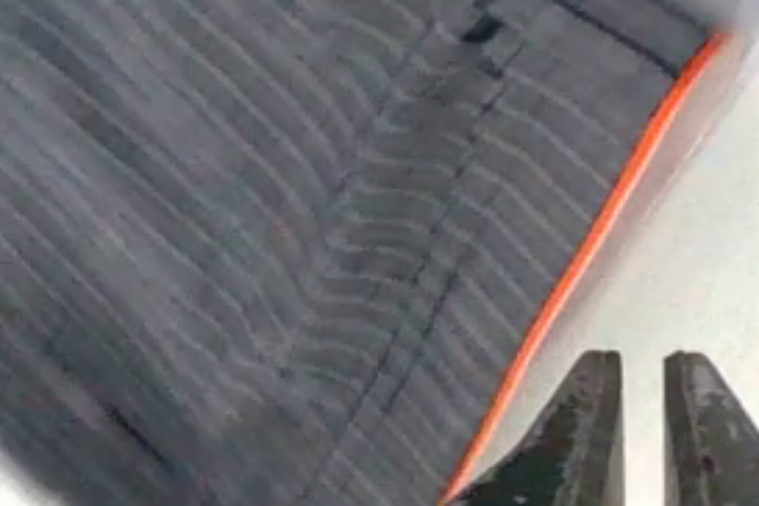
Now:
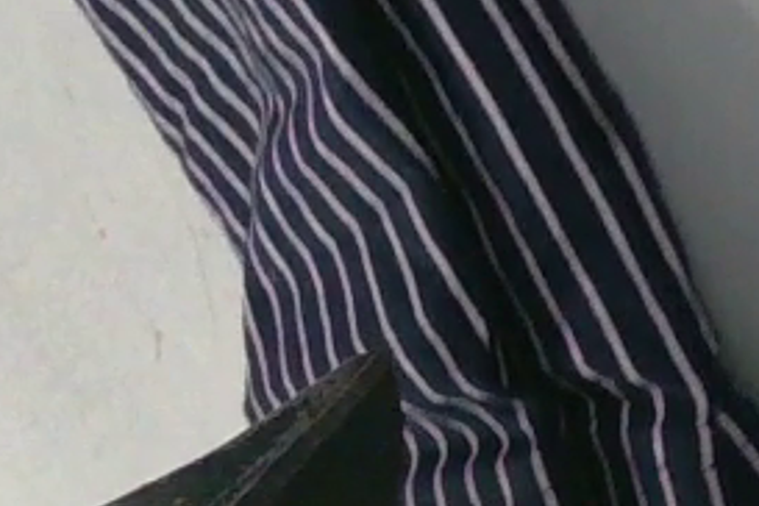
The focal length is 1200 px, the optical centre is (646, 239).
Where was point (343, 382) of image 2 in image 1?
on the gripper
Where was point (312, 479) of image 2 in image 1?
on the gripper
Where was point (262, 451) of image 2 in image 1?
on the gripper
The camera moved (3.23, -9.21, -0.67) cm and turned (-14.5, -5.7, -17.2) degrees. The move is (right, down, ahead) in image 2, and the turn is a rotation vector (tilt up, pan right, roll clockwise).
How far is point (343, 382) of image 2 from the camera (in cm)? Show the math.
Match in image 1: it moves with the camera, so can't triangulate
Depth by eye ≈ 13.0 cm
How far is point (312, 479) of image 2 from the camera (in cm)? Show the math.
Match in image 1: it moves with the camera, so can't triangulate
Depth by eye ≈ 10.6 cm
